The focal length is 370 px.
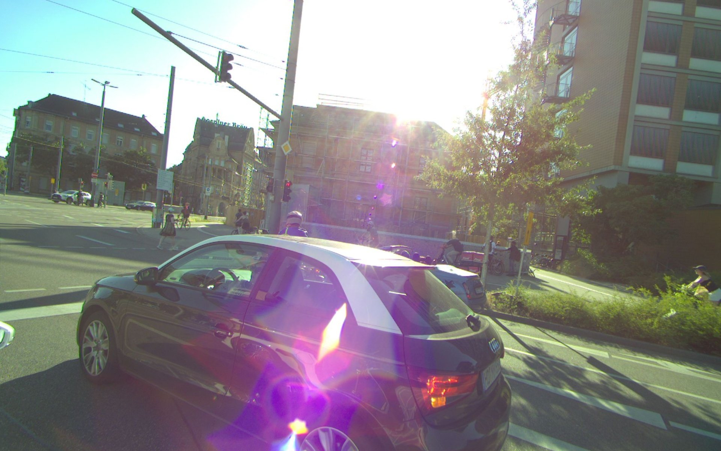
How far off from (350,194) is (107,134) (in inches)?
2720

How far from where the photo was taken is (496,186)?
976 centimetres

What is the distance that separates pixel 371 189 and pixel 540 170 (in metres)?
28.4

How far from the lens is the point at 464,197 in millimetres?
9646

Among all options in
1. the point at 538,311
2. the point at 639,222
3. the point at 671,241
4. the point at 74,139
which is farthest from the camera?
the point at 74,139

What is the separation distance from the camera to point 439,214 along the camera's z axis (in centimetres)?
3813

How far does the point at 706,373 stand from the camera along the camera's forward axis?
6.25 meters

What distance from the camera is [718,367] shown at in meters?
6.80

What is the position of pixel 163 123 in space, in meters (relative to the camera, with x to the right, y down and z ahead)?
(-13.28, -7.21, 24.75)

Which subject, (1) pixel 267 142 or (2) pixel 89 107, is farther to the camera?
(2) pixel 89 107

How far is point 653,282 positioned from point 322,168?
95.5 ft

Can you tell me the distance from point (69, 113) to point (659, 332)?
319ft

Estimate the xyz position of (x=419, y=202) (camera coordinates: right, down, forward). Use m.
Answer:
(6.30, -3.53, 40.70)

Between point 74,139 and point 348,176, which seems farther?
point 74,139

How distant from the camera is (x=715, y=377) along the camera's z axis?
6080 millimetres

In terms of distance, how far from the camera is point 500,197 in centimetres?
976

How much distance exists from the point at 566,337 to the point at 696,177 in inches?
1078

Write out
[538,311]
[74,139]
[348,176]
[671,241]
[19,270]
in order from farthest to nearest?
[74,139] → [348,176] → [671,241] → [538,311] → [19,270]

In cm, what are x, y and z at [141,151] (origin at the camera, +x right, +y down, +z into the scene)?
(-4506, -1659, 7574)

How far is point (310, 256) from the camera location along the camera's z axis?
2356 mm

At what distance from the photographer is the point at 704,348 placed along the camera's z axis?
7.54 m

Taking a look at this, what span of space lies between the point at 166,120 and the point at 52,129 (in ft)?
225

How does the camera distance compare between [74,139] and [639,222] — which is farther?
[74,139]
